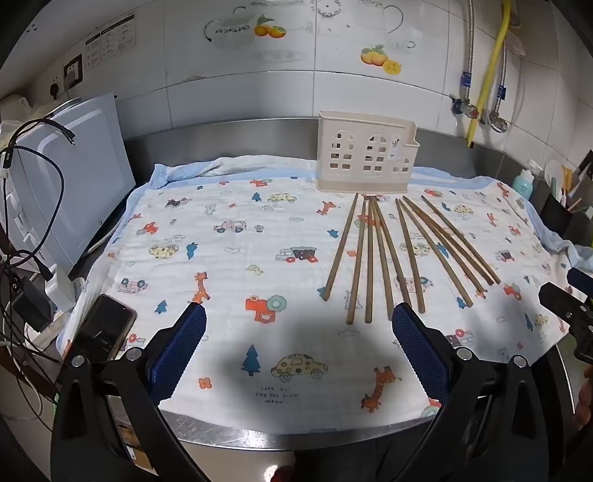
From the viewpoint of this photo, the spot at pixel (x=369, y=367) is 0.191 metres away.
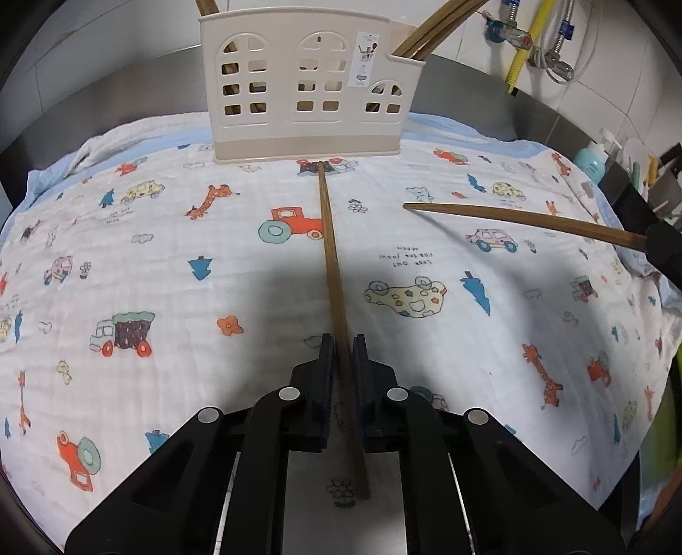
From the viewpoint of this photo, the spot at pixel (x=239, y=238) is 0.160 metres away.
